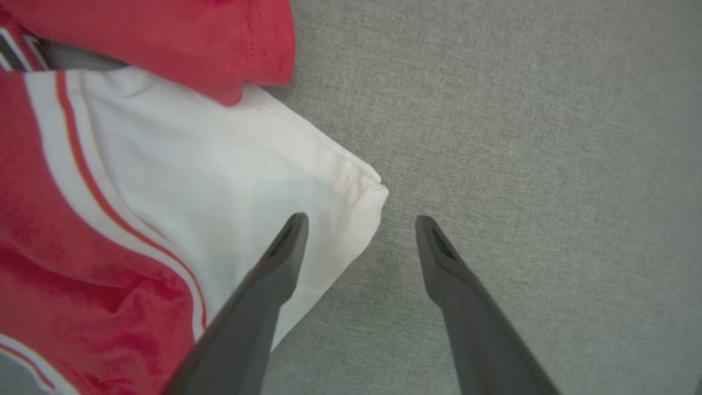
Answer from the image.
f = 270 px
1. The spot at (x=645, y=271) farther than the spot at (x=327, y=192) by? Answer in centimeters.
4.4 cm, approximately.
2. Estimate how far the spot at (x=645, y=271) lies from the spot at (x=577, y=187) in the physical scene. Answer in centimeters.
The distance is about 8.5 cm.
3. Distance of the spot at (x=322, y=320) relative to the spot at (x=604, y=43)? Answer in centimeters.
Somewhere around 23.6 cm.
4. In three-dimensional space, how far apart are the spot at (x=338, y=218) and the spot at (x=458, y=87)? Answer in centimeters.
About 9.3 cm.
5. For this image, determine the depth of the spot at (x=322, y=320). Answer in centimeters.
Around 13.7 cm.
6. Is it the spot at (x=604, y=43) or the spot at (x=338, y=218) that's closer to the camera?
The spot at (x=338, y=218), I think.
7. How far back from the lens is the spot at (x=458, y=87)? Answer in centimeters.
Close to 14.1 cm.
